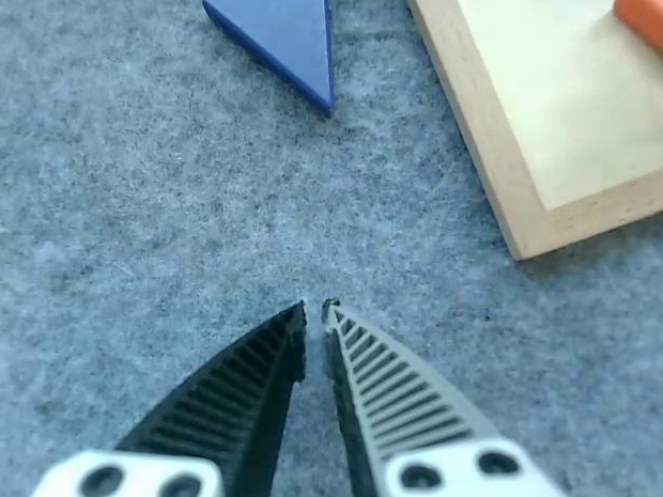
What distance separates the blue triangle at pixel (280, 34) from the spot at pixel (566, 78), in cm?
7.6cm.

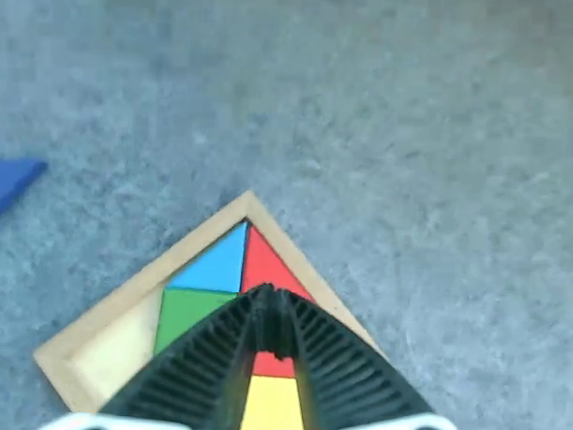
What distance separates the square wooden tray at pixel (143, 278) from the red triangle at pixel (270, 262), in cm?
5.9cm.

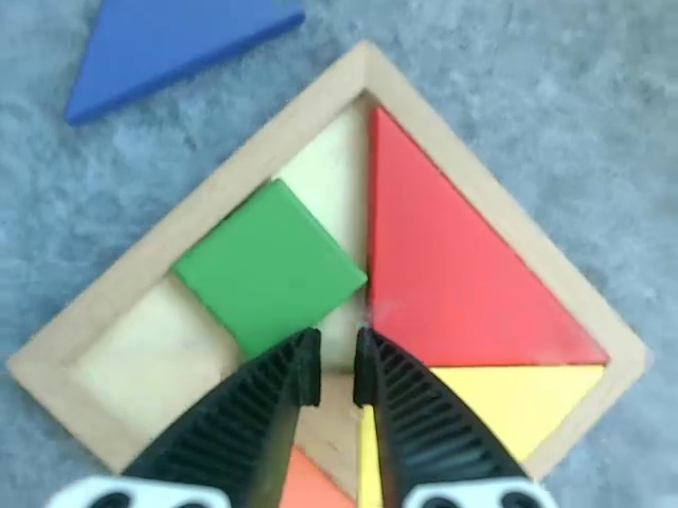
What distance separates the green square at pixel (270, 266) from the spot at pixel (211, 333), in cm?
2.5cm.

